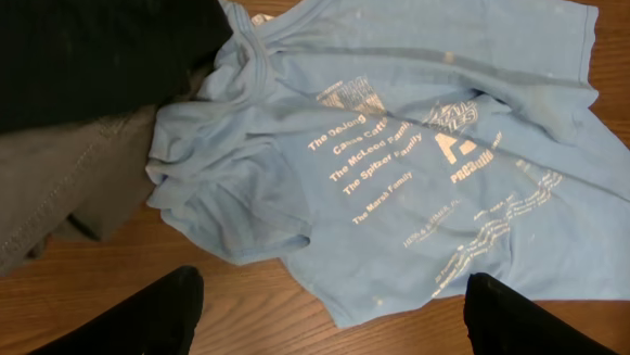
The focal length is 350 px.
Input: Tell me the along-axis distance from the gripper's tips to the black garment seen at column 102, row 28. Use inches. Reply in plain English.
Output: Measured along the approach axis, the fingertips are short of the black garment seen at column 102, row 28 by 5.4 in.
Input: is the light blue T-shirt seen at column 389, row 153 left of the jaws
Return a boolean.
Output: False
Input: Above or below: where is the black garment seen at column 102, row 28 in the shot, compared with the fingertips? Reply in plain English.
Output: In the shot, the black garment seen at column 102, row 28 is above the fingertips.
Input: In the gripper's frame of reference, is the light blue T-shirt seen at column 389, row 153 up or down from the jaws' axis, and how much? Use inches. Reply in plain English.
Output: In the gripper frame, the vertical correction needed to align with the light blue T-shirt seen at column 389, row 153 is 3.6 in down.
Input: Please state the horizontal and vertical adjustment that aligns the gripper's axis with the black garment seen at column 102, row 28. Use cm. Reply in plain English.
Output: To line the gripper up with the black garment seen at column 102, row 28 in its own frame, it should move 13.1 cm left and 5.2 cm up.
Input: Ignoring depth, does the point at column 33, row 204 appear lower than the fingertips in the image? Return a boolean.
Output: False.
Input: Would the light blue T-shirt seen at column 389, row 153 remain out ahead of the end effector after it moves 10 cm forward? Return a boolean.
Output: True
